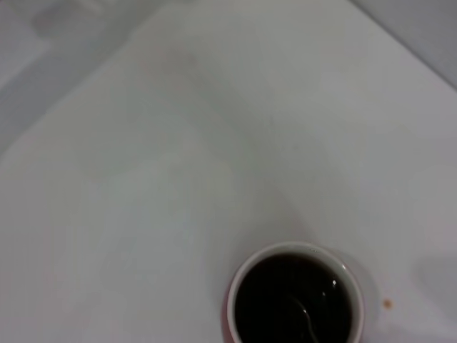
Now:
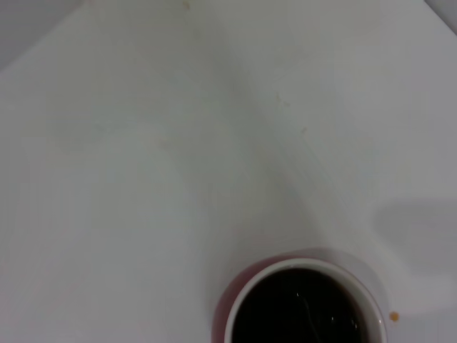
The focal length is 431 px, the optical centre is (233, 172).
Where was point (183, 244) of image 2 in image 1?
[196, 249]
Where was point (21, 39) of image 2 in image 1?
[57, 91]
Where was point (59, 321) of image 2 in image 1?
[93, 320]
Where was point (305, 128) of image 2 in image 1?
[297, 147]
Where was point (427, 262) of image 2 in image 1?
[411, 254]
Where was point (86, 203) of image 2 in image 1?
[112, 220]
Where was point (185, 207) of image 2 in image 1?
[196, 218]
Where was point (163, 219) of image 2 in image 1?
[178, 230]
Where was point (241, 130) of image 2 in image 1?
[242, 151]
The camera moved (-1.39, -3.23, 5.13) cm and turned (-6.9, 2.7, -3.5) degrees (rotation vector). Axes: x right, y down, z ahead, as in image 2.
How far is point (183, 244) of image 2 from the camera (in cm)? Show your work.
Match in image 1: (196, 249)
Lens distortion: small
Corrected for the turn = (196, 249) rotated by (6.9, -2.7, 3.5) degrees = (173, 194)
Shift in y = 194 − 244 = -50 px
Pixels from centre = 194 − 172 = 22 px
Depth = (focal length × move down − pixels from centre × move ahead) ÷ shift = (431 × (-3.23) − 22 × 5.13) ÷ (-50) = (-1392.13 − 112.86) ÷ (-50) = -1504.99 ÷ (-50) = 30.1 cm
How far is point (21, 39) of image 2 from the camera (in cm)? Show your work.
Match in image 1: (57, 91)
Lens distortion: small
Corrected for the turn = (57, 91) rotated by (6.9, -2.7, 3.5) degrees = (34, 21)
Shift in y = 21 − 39 = -18 px
Pixels from centre = 21 − 172 = -151 px
Depth = (focal length × move down − pixels from centre × move ahead) ÷ shift = (431 × (-3.23) − (-151) × 5.13) ÷ (-18) = (-1392.13 − (-774.63)) ÷ (-18) = -617.5 ÷ (-18) = 34.3 cm
